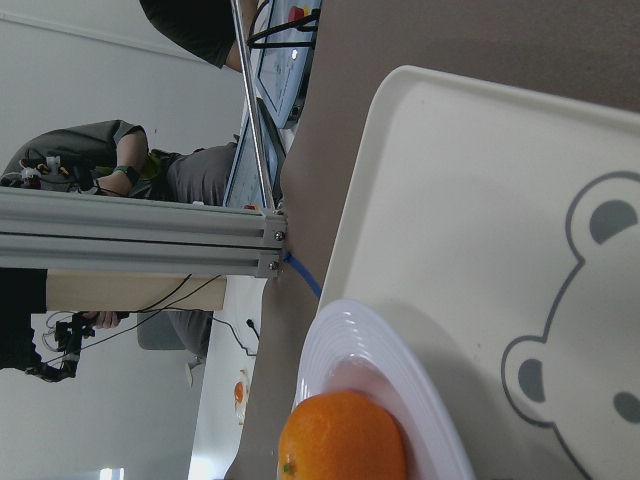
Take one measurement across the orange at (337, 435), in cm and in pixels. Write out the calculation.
Real size ≈ 5.4 cm
Endpoints: (281, 435), (400, 435)
Size in the image = 400 − 281 = 119 px
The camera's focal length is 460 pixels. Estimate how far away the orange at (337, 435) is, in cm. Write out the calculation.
Distance = focal length × real size ÷ size in the image = 460 × 5.4 ÷ 119 = 20.9 cm
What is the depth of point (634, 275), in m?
0.151
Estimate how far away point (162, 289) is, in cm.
111.1
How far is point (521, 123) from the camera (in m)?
0.199
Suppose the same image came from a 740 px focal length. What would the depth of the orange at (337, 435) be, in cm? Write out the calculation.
Distance = focal length × real size ÷ size in the image = 740 × 5.4 ÷ 119 = 33.6 cm
